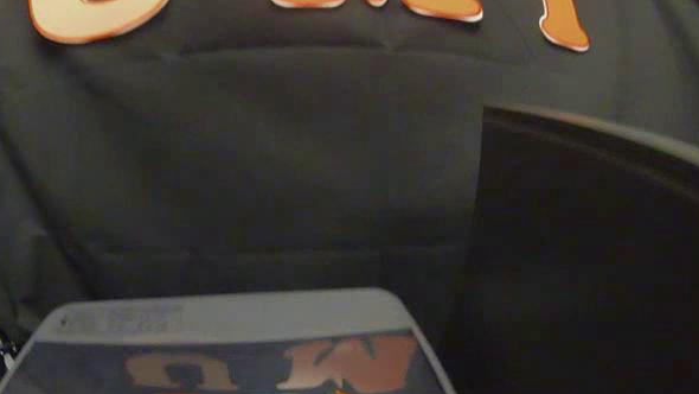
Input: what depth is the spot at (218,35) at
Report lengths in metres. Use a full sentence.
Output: From where the picture was taken, the spot at (218,35) is about 0.513 metres away.
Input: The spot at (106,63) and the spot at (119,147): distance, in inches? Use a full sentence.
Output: The distance of the spot at (106,63) from the spot at (119,147) is about 6.6 inches.
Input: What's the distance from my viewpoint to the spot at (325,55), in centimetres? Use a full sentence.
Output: The distance between the lens and the spot at (325,55) is 56.0 centimetres.
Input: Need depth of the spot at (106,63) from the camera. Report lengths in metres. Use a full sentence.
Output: The depth of the spot at (106,63) is 0.485 metres.
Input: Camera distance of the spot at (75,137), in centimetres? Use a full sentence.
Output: The spot at (75,137) has a depth from the camera of 50.8 centimetres.
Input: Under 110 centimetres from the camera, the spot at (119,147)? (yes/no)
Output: yes
